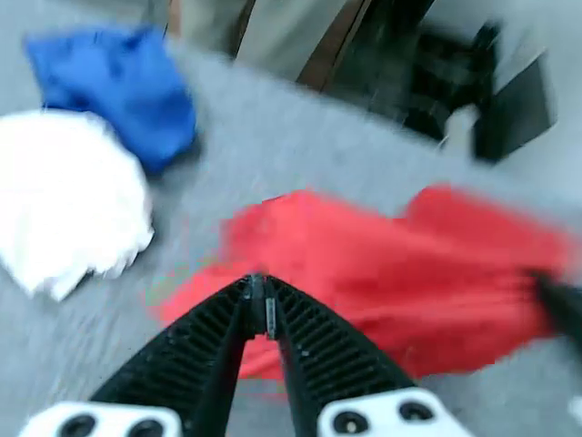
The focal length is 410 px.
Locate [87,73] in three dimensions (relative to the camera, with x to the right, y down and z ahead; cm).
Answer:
(-17.3, -12.6, 37.4)

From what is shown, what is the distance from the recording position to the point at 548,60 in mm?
1003

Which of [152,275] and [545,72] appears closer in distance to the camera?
[152,275]

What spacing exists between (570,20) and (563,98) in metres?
0.201

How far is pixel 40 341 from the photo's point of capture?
0.325 metres

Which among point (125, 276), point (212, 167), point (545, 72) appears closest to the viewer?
point (125, 276)

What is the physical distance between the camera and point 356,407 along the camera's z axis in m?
0.074

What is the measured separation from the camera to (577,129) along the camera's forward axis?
2.731 ft

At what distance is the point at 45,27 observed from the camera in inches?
17.75

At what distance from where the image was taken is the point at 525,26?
1.152 m

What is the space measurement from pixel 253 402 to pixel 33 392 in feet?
0.546

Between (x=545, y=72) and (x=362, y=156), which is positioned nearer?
(x=362, y=156)

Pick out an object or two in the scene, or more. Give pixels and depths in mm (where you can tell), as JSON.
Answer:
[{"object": "red shirt", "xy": [392, 264]}, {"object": "blue shirt", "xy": [117, 83], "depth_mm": 375}, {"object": "white shirt", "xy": [63, 209], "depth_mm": 350}]

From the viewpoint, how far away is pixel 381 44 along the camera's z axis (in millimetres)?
1473

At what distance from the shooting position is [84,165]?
35.9 centimetres

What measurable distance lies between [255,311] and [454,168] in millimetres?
422

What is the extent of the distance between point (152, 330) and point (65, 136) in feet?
0.605

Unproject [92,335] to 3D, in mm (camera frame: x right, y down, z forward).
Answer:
(-150, 98, 333)
